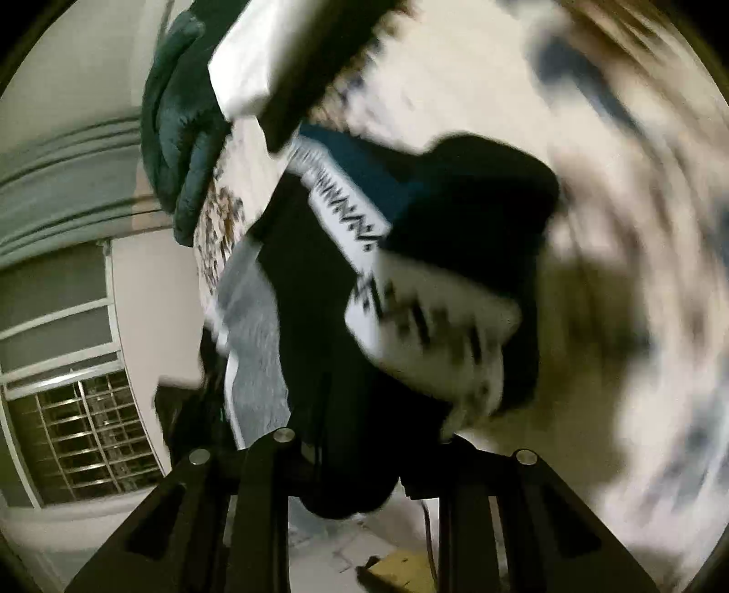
Prompt: Depth reading at the spot at pixel (267,449)?
Response: Roughly 0.069 m

Prompt: How far into the scene is the spot at pixel (234,166), counting from the camera?
Response: Roughly 0.443 m

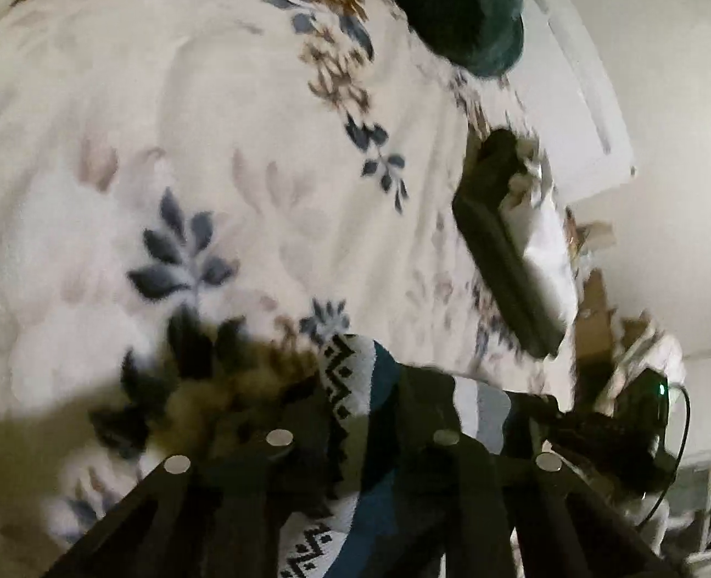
Prompt: Depth reading at the spot at pixel (425,316)?
Response: Roughly 0.272 m

Prompt: How far into the scene is the spot at pixel (357,211), counting from the camera?
Response: Roughly 0.229 m

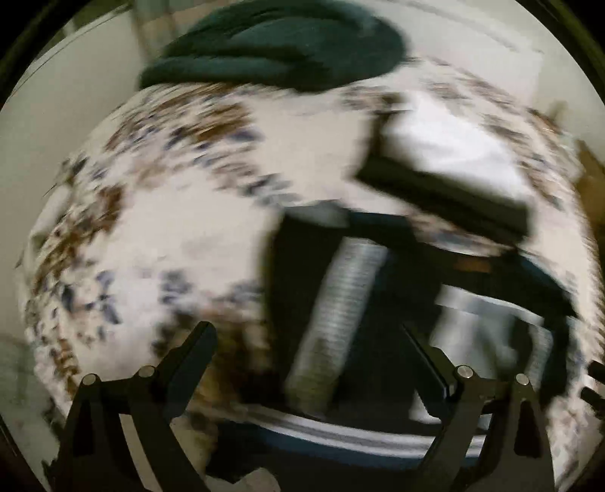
Prompt: Depth reading at the spot at pixel (404,150)?
Response: Roughly 0.276 m

Prompt: How far into the scene is the spot at pixel (487,156), counting from the camera?
Response: Roughly 0.268 m

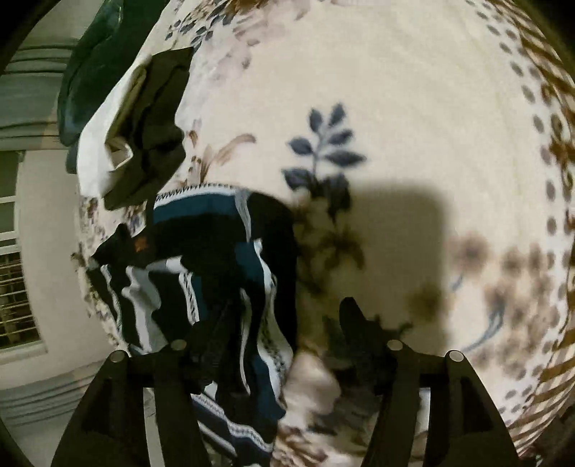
Prompt: Depth reading at the spot at pixel (142,164)?
Response: Roughly 0.231 m

Prompt: How far into the scene is the spot at pixel (405,331), counting from the camera?
Response: Roughly 0.109 m

